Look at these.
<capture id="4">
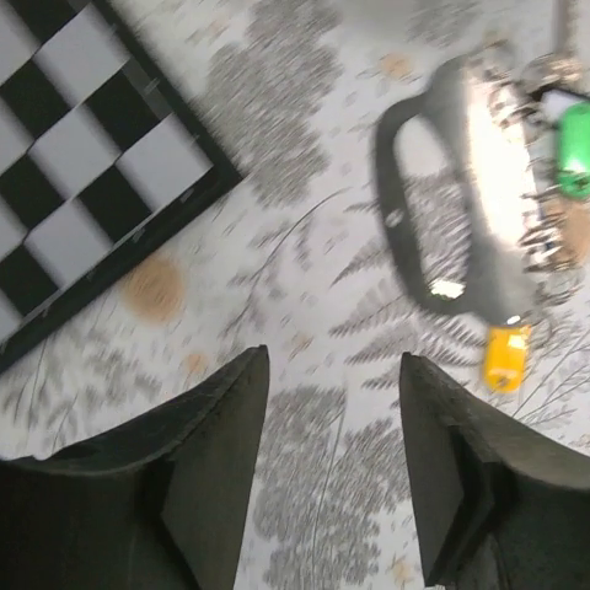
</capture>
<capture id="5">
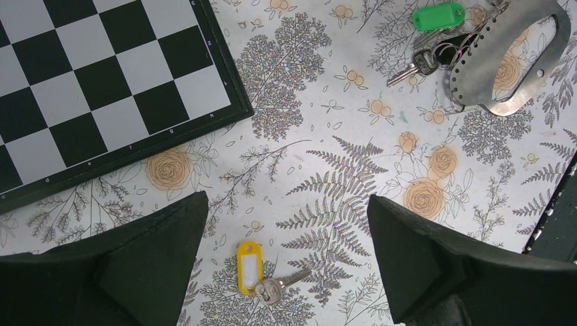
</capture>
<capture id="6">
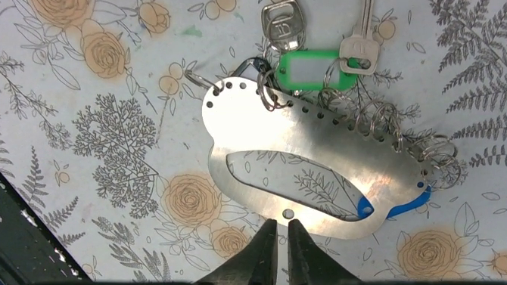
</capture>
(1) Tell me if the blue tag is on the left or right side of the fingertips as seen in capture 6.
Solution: right
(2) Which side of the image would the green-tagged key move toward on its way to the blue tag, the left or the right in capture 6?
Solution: right
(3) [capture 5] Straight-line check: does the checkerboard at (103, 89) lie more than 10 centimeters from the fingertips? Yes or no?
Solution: yes
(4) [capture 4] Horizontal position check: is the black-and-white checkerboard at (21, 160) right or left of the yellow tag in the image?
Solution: left
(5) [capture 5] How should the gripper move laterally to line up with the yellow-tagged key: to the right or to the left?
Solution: left
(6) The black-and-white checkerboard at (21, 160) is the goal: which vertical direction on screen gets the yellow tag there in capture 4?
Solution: up
